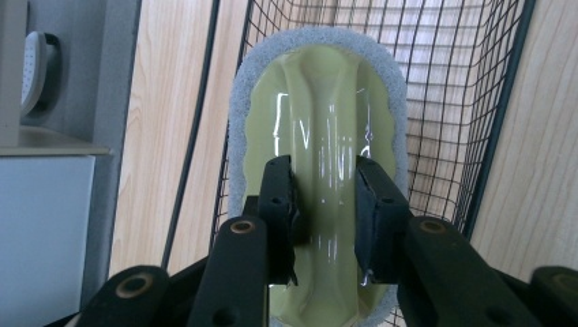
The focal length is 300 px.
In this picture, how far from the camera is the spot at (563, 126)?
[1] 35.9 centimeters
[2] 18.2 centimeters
[2]
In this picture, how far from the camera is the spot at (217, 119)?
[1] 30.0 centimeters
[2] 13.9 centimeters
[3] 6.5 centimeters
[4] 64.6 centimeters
[1]
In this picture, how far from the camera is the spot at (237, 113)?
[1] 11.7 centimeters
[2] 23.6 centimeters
[1]
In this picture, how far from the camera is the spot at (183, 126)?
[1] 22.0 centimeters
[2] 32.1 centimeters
[2]
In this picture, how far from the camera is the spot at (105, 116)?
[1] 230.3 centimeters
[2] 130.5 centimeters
[2]
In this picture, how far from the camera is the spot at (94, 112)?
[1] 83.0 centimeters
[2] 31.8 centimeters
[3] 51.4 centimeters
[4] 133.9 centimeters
[4]
